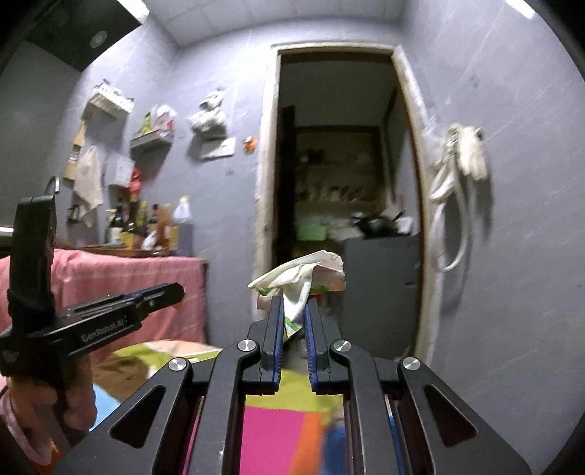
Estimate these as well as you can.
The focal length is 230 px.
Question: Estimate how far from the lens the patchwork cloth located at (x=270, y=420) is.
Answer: Around 27.3 cm.

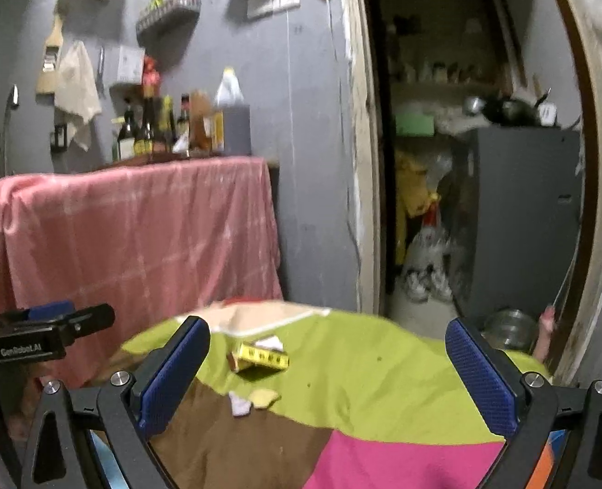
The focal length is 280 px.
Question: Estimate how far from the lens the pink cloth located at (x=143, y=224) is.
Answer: Around 36.8 cm.

